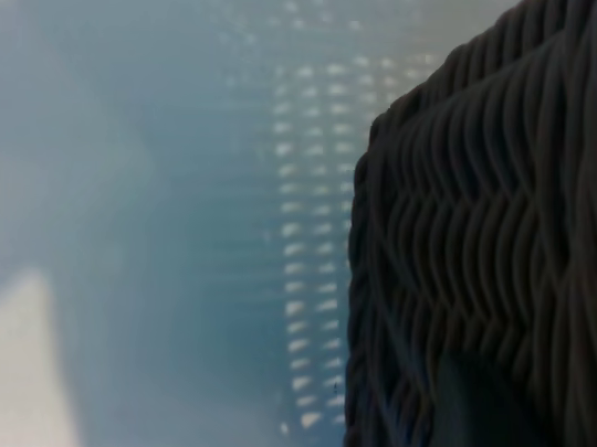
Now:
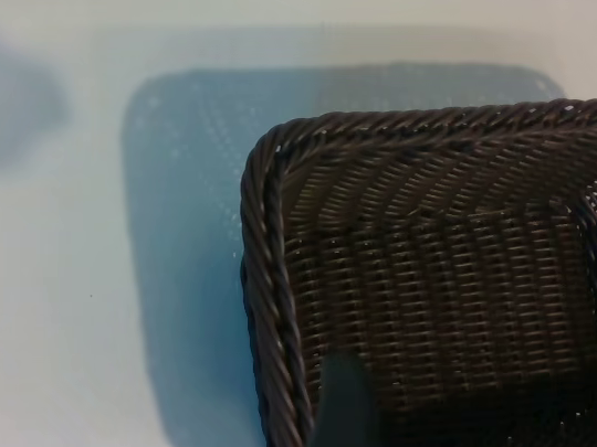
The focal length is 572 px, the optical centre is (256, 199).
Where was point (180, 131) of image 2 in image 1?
out of view
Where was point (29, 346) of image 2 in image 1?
out of view
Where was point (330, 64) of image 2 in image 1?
out of view
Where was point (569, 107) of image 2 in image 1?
out of view
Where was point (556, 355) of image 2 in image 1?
out of view
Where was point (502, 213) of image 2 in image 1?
out of view
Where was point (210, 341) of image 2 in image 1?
[217, 353]
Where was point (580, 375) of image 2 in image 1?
out of view
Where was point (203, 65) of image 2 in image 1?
out of view
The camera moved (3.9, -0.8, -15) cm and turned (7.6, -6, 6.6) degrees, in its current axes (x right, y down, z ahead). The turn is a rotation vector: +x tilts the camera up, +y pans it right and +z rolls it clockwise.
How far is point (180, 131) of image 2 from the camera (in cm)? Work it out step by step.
Same point in image 1: out of view, so can't triangulate
Depth: about 34.0 cm
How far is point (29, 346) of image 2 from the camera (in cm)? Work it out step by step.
Same point in image 1: out of view, so can't triangulate
Depth: about 28.8 cm
